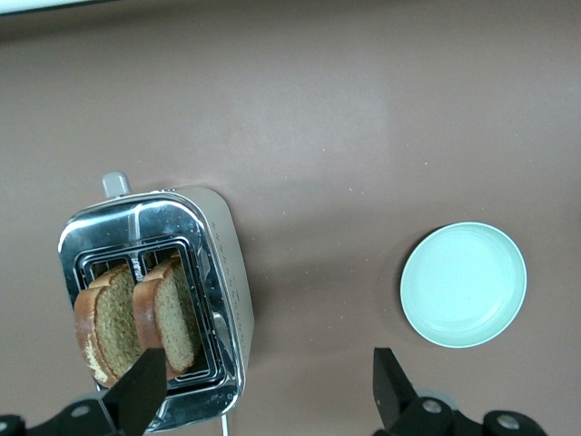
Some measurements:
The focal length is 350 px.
Prompt: To slide the toaster toward the centre of the photo, which side of it should you push on, right or left?
Response: Left

Prompt: If this photo were printed as a transparency, would the toaster appear on the left or right when viewed face-up?
Response: Left

